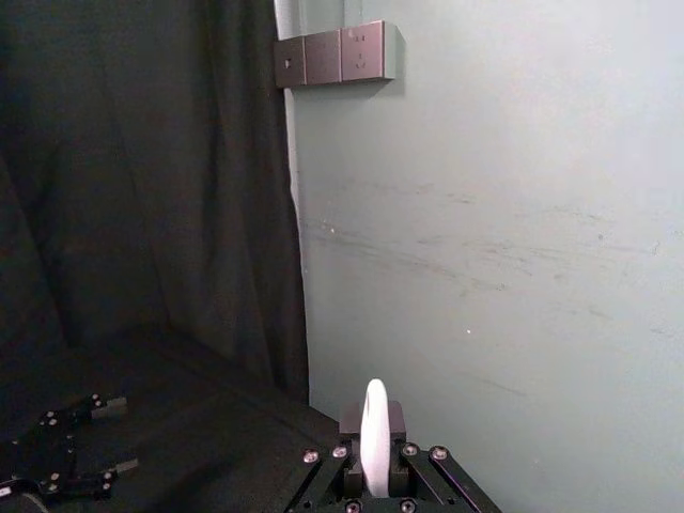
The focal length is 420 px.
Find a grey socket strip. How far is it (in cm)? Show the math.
Position in the image: (337, 55)
Edges: (334, 30), (338, 82)
Size in the image = √((338 − 334)² + (82 − 30)²) = 52 px
Physical size ≈ 8.8 cm
Distance from the camera = focal length × physical size / size in the image = 420 × 8.8 / 52 = 71.1 cm
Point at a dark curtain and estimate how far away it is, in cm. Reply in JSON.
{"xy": [140, 192], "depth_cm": 82.8}
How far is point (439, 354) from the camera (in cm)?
83.1
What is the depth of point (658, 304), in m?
0.580
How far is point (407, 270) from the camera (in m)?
0.828
